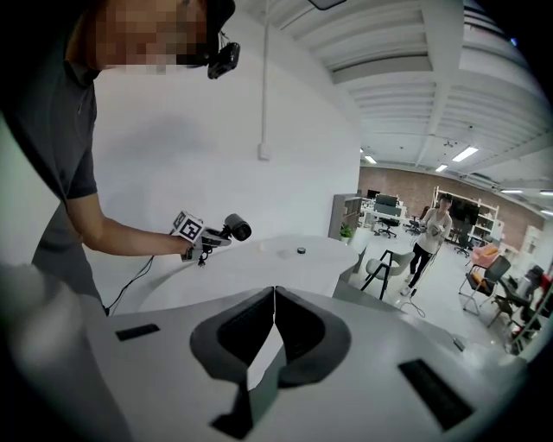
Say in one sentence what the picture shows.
The picture shows a gripper's view of a person using a handheld device at a white table, with an open office and another person in the background.

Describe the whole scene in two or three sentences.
A wide-angle view shows a bright office or workshop with white walls, a brick wall at the back and a white ceiling with strip lights. On the left, someone in a dark short-sleeved shirt stands by a pale table, holding a device with a black-and-white square marker on it. On the right, another person stands among chairs, desks and shelves.

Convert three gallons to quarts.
Three gallons is equal to 12 quarts.

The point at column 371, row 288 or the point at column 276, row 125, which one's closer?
The point at column 276, row 125.

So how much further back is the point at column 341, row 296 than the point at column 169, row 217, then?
28.8 inches.

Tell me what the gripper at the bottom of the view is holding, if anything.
Nothing that can be seen.

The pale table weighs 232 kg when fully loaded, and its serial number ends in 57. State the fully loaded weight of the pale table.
232 kg

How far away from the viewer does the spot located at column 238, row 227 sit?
17.1 inches.

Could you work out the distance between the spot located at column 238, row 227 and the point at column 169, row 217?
15.4 inches.

